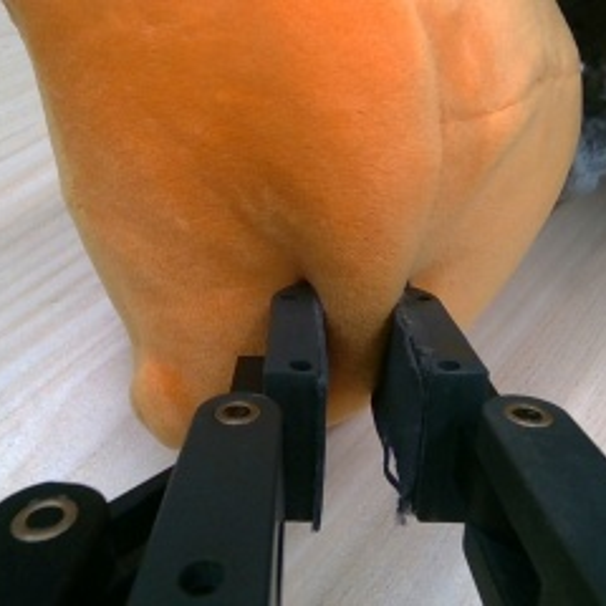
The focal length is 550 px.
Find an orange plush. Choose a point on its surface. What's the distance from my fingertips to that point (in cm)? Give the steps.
Where the fingertips would meet: at (349, 339), depth ~ 11.4 cm
Orange plush: at (324, 142), depth ~ 9.1 cm
Ahead = object depth - fingertip depth = 9.1 - 11.4 = -2.3 cm
Right of the fingertips ~ -0.6 cm
Down from the fingertips ~ -3.4 cm
Straight-line distance = sqrt(ahead**2 + right**2 + down**2) = sqrt((-2.3)**2 + (-0.6)**2 + (-3.4)**2) = 4.1 cm
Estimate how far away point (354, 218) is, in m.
0.08
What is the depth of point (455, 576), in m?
0.13
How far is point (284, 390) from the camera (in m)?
0.07
